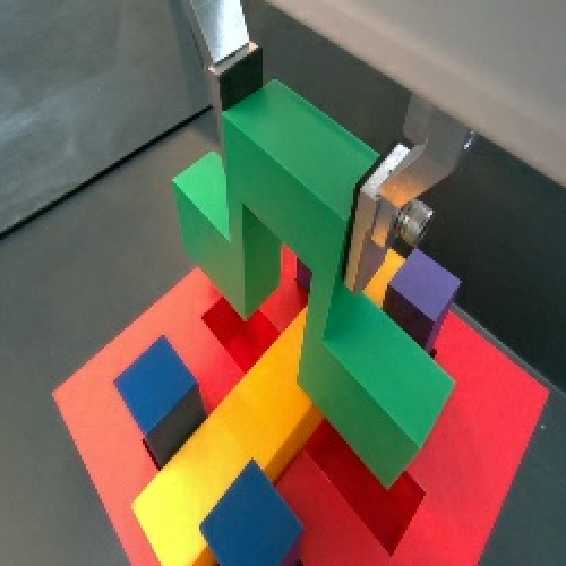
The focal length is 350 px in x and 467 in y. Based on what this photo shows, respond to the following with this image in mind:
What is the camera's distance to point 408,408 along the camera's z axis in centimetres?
14.8

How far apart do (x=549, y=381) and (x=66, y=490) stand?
0.381 metres

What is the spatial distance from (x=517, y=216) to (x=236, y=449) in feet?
0.801

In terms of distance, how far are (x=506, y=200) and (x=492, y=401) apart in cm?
12.1

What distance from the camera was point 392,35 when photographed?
69 mm

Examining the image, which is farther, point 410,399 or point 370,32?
point 410,399

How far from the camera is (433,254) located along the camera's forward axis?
1.090ft

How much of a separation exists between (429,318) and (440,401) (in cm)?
4.8

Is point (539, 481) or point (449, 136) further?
point (539, 481)

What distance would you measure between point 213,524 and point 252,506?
16mm

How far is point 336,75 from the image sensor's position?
0.349m

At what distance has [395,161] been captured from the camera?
110 mm

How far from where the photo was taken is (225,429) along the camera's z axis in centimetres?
18.8

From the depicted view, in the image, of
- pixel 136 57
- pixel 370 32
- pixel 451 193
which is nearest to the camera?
pixel 370 32

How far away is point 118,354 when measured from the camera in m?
0.243

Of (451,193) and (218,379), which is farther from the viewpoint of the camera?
(451,193)

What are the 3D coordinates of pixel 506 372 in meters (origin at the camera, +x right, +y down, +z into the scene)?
(0.149, 0.045, 0.235)

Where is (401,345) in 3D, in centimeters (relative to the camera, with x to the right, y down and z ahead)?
(5.5, 2.1, 16.3)

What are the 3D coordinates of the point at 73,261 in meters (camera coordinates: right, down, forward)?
(-0.215, -0.016, 0.357)

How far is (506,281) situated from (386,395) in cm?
20.3

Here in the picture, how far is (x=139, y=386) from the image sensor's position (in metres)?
0.170

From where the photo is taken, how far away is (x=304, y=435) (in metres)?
0.209

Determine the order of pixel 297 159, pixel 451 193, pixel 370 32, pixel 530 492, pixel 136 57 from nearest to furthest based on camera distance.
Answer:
1. pixel 370 32
2. pixel 297 159
3. pixel 530 492
4. pixel 451 193
5. pixel 136 57
